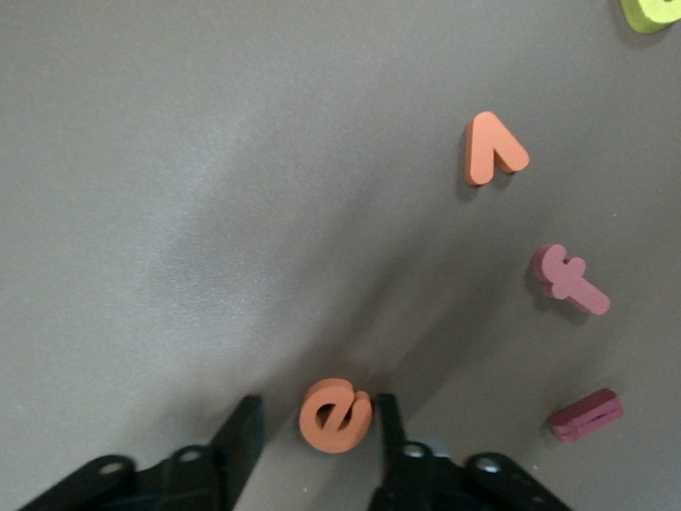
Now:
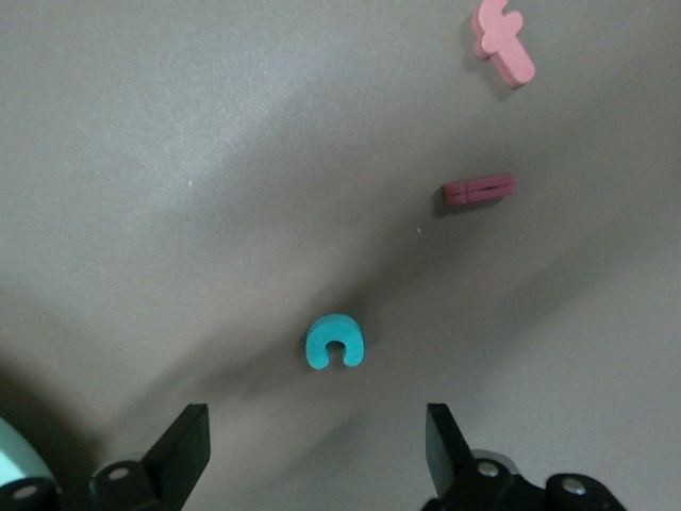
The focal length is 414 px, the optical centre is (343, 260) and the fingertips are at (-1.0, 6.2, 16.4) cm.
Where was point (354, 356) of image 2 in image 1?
out of view
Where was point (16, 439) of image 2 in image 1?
out of view
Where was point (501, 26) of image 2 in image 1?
[566, 273]
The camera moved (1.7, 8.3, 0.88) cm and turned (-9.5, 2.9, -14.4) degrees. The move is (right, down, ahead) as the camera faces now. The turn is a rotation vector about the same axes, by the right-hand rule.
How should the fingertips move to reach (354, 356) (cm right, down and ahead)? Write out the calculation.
Match in image 1: out of view, so can't triangulate
Depth by eye ≈ 17.3 cm
Right of the camera = (x - centre x) × depth / focal length = (354 - 343) × 17.3 / 414 = 0.5 cm
Down from the camera = (y - centre y) × depth / focal length = (356 - 260) × 17.3 / 414 = 4.0 cm
Offset = (right, down, depth) - fingertips = (0.5, 4.0, 17.3) - (-1.0, 6.2, 16.4) = (1.5, -2.2, 0.9) cm
Would the fingertips close on that exact spot? no
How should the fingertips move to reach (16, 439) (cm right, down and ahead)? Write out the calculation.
Match in image 1: out of view, so can't triangulate
Depth by eye ≈ 15.1 cm
Right of the camera ≈ -12.1 cm
Down from the camera ≈ 6.6 cm
Offset = (right, down, depth) - fingertips = (-12.1, 6.6, 15.1) - (-1.0, 6.2, 16.4) = (-11.1, 0.4, -1.3) cm
Would the fingertips close on that exact spot? no
